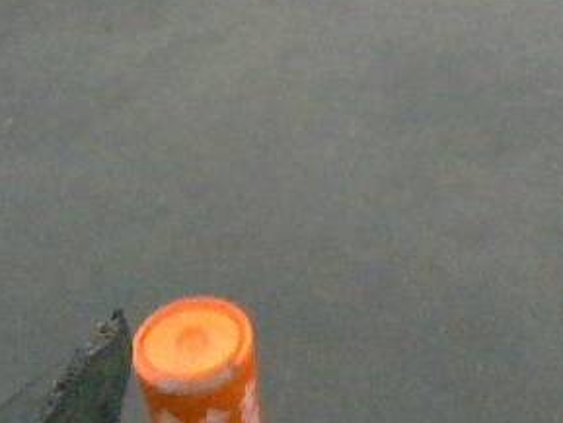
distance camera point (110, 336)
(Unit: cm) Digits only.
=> 10.1
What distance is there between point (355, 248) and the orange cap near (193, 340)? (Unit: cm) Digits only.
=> 19.6
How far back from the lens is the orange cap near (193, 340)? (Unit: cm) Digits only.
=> 30.7
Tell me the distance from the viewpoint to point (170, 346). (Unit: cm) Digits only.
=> 30.5
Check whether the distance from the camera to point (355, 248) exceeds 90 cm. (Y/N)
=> N
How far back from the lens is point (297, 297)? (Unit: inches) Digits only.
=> 17.7
